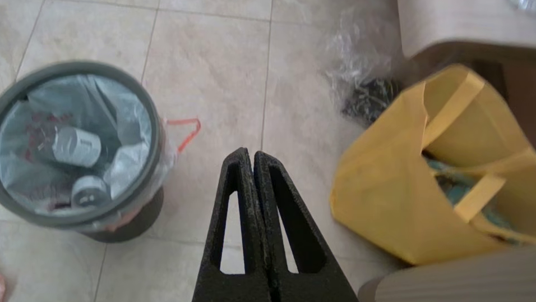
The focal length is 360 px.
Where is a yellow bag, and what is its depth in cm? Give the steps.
Location: (448, 118)
Edge pixels: (388, 251), (524, 135)
Size in pixels = √((524 - 388)² + (251 - 135)²) = 179 px
True size ≈ 28.2 cm
Depth = focal length × true size / size in pixels = 360 × 28.2 / 179 = 56.7 cm
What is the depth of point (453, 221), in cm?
47.2
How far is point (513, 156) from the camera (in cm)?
49.1
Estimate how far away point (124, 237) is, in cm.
73.6
